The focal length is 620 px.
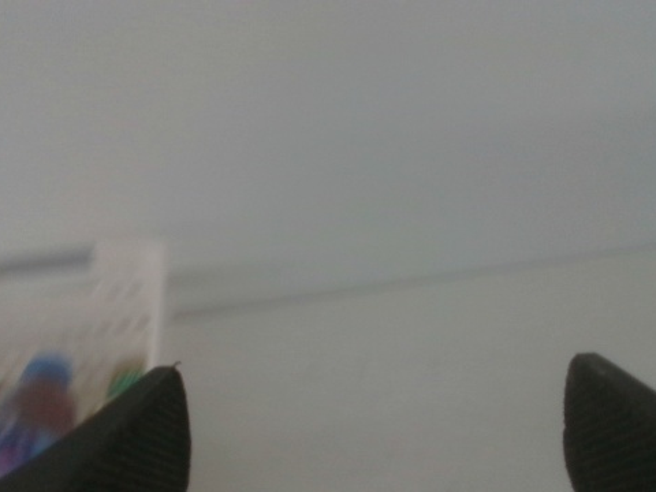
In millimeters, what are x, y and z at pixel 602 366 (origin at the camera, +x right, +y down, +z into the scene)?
(48, 21, 107)

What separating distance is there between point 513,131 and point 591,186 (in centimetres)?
12.7

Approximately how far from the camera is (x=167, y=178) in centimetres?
58.2

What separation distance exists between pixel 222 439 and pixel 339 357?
145mm

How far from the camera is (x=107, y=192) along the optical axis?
578mm

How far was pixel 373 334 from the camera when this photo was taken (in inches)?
25.91

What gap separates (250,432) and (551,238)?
40.4 cm

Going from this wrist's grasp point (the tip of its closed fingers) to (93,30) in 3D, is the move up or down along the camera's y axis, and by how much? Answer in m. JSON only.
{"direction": "up", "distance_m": 0.200}

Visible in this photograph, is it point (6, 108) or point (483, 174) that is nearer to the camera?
point (6, 108)

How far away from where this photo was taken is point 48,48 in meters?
0.498

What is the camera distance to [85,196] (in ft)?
1.887

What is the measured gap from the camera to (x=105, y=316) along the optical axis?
1.656 ft

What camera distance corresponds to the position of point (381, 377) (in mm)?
599

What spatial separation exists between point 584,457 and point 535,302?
60.3 centimetres

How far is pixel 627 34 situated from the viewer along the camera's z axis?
1.957ft

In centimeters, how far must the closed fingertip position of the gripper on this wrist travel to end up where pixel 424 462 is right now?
41.8

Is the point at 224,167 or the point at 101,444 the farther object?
the point at 224,167

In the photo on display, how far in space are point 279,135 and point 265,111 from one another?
0.028 meters

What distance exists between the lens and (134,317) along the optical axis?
51.0 cm

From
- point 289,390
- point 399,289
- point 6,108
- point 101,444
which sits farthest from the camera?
point 399,289

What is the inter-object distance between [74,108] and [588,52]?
47.8cm

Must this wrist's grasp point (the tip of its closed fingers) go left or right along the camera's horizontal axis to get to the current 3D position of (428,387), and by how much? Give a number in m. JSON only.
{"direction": "right", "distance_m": 0.086}

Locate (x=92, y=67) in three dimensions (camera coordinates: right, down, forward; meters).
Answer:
(-0.191, -0.145, 0.514)

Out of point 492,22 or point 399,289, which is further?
point 399,289

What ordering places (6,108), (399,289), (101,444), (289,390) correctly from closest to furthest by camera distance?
1. (101,444)
2. (6,108)
3. (289,390)
4. (399,289)

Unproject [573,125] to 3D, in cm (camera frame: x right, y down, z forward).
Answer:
(25.6, -12.7, 63.9)

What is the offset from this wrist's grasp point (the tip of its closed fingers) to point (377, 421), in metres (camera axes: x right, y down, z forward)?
(0.035, 0.125, 0.430)
